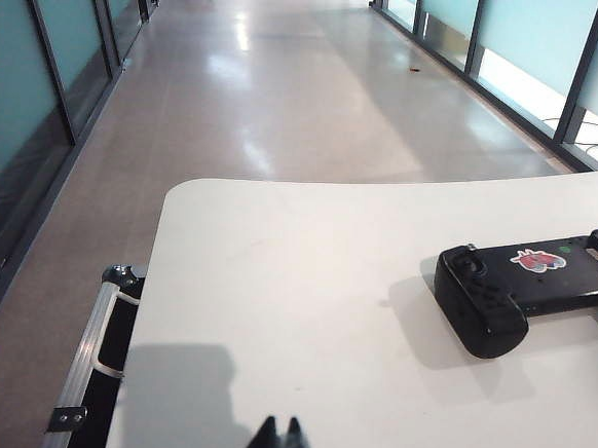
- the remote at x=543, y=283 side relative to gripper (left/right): right
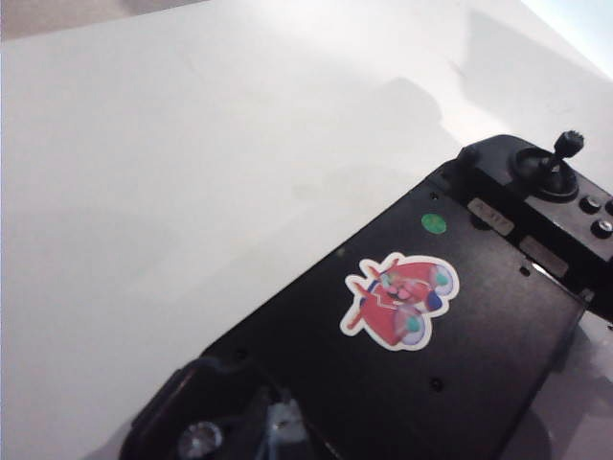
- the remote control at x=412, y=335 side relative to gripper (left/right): right
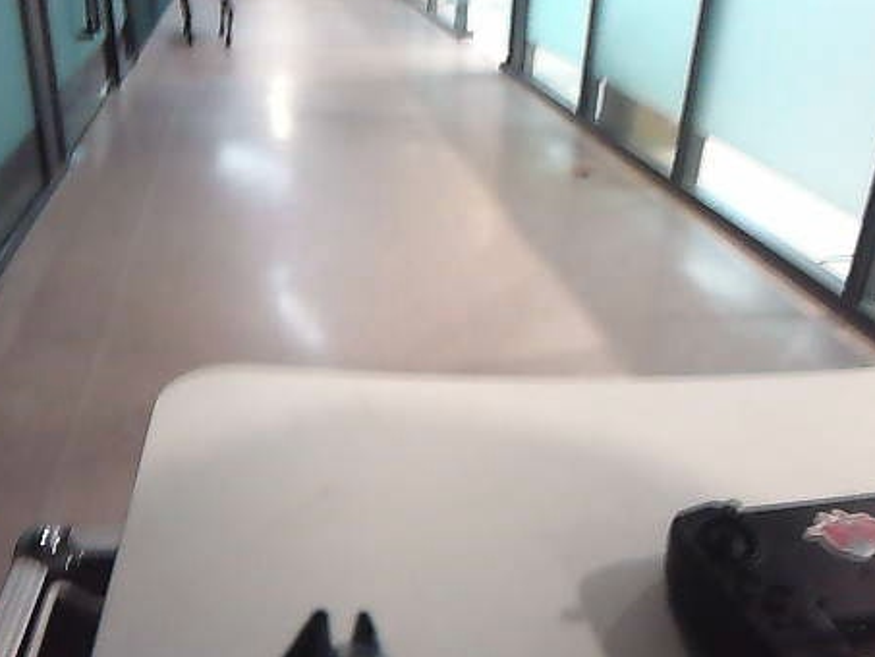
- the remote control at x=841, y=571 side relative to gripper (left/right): right
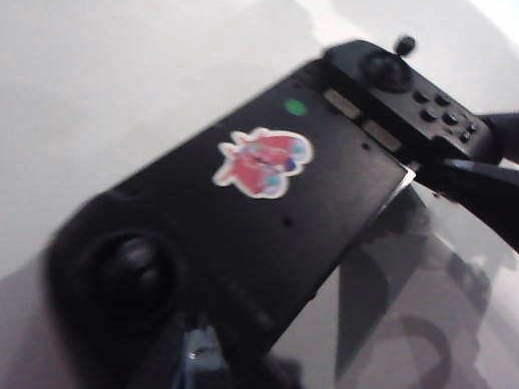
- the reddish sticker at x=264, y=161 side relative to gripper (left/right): right
